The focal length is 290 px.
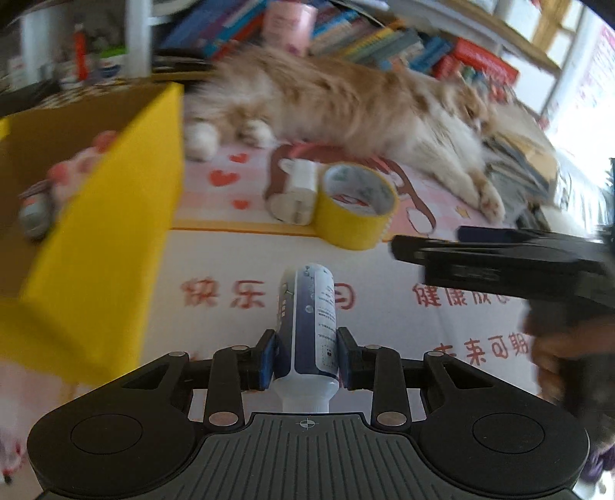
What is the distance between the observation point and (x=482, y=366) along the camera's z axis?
0.207m

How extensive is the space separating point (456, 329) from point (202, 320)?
0.211 metres

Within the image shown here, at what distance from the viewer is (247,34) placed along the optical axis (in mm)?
425

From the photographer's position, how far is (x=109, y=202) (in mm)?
114

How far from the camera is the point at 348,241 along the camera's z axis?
25.0cm

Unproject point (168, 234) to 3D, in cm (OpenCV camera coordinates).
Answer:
(-12.4, -2.7, 23.0)

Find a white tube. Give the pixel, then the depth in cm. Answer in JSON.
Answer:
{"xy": [298, 193], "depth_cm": 24.2}

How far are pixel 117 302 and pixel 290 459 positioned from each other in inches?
5.17

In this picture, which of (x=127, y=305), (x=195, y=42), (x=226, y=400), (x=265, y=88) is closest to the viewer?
(x=226, y=400)

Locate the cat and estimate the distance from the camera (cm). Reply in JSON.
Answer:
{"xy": [345, 104], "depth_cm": 33.3}

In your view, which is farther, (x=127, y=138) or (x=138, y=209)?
(x=138, y=209)

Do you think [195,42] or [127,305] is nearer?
[127,305]

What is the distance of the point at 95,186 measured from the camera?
0.321ft

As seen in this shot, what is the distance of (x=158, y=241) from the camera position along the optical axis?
0.203m

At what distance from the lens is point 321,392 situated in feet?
0.366

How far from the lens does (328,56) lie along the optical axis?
1.563 feet

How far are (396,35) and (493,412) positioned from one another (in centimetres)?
65.4

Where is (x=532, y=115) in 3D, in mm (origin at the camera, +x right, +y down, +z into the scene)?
(566, -380, 486)

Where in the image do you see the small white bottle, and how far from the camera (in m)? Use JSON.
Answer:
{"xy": [308, 322], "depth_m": 0.131}

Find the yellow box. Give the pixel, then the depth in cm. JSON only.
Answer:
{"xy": [104, 215], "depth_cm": 11.0}

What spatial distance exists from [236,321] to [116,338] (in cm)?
8.7
